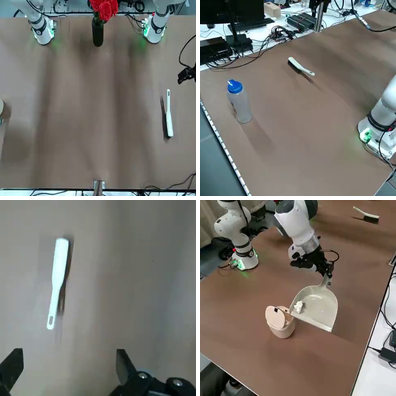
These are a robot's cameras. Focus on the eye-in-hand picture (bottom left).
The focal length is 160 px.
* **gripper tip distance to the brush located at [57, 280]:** 13.7 inches.
